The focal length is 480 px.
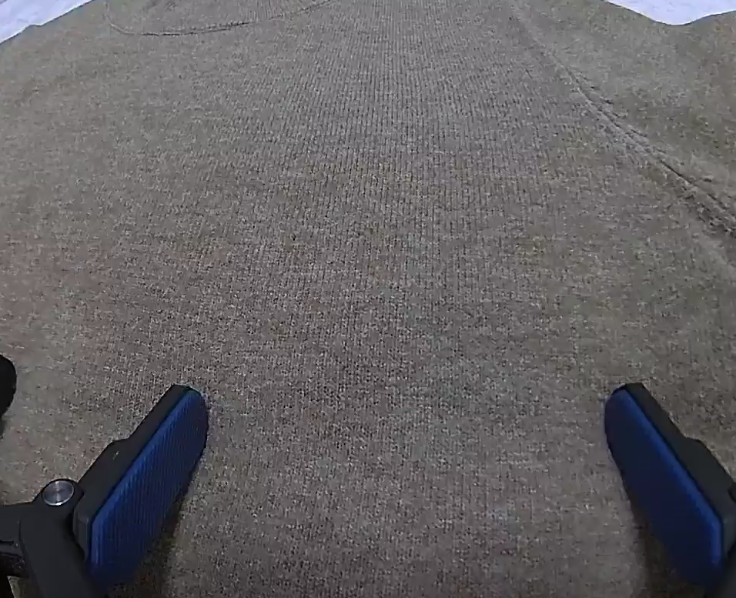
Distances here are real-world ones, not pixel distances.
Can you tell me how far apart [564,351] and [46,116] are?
0.223 metres

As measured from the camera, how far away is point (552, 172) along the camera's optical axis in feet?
0.420

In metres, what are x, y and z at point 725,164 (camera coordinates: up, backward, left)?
(0.043, -0.121, -0.119)

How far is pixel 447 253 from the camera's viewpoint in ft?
0.387

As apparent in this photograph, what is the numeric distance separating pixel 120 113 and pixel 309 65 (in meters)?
0.080

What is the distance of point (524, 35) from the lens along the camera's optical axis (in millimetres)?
169

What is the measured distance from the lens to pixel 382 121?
14.7 centimetres

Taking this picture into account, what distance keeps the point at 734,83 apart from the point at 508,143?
10.4cm

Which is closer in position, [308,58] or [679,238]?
[679,238]

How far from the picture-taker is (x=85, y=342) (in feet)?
0.367

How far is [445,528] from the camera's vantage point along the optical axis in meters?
0.083

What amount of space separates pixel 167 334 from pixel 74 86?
154mm

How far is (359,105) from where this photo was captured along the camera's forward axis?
0.152m

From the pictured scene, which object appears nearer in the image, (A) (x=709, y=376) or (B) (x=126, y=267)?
(A) (x=709, y=376)

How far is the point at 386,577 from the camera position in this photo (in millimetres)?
79

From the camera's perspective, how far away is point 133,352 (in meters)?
0.109

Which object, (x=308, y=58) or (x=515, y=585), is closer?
(x=515, y=585)

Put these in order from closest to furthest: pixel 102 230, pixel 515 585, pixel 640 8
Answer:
pixel 515 585
pixel 102 230
pixel 640 8

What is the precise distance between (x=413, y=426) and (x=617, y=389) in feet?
0.149

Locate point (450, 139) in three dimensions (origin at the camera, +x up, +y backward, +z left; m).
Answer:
(0.049, -0.139, -0.025)

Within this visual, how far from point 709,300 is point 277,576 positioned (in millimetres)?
119

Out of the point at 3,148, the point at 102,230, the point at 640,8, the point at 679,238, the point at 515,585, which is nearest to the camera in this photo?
the point at 515,585

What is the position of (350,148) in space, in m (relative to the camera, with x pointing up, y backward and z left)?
(0.046, -0.141, 0.006)
